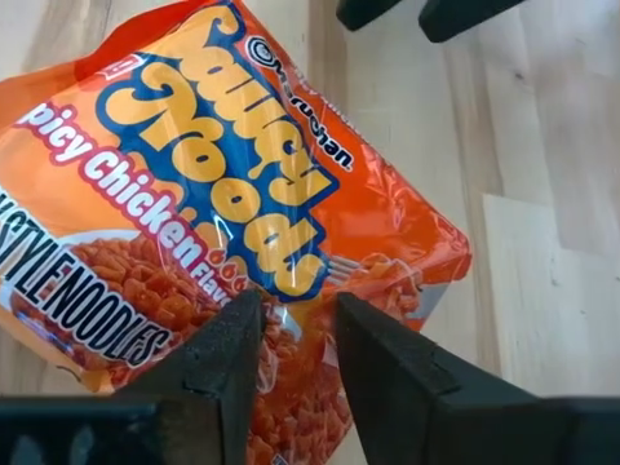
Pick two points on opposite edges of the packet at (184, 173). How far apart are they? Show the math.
True size ≈ 10.2 cm
Opposite edges: (47, 358), (279, 47)
Apparent size = sqrt((279 - 47)^2 + (358 - 47)^2) = 388 px
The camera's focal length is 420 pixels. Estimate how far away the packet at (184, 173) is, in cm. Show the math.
Distance = focal length * true size / apparent size = 420 * 10.2 / 388 = 11.0 cm
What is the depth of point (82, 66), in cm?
11.3
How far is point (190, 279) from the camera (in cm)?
10.3
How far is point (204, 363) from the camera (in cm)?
6.8
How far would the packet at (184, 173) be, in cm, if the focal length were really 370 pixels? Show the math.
Distance = focal length * true size / apparent size = 370 * 10.2 / 388 = 9.7 cm
